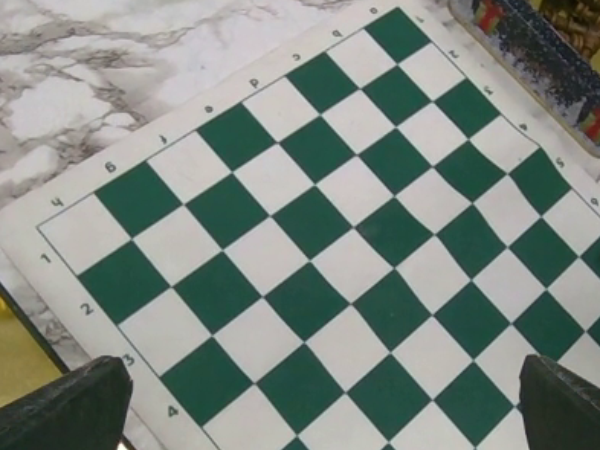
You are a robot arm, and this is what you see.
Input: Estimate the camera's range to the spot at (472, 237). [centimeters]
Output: 42.4 centimetres.
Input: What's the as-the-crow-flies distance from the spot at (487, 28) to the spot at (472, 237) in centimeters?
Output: Best guess: 16.3 centimetres.
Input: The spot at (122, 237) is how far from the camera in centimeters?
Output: Somewhere near 39.2 centimetres.
